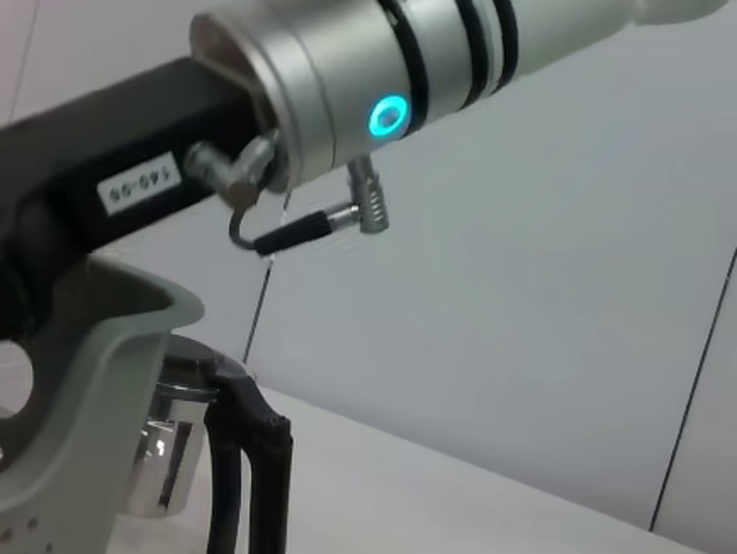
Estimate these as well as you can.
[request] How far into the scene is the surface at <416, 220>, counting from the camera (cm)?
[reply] 90.2 cm
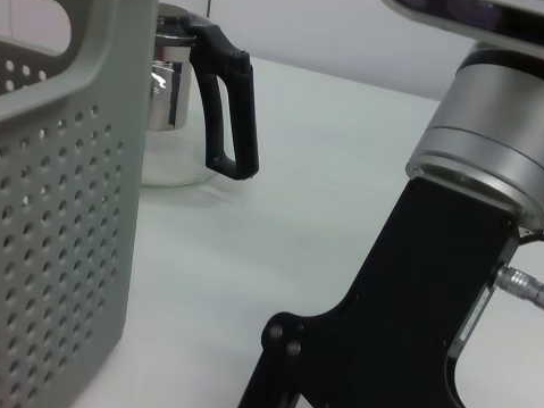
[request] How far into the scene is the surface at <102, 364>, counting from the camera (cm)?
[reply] 33.6 cm
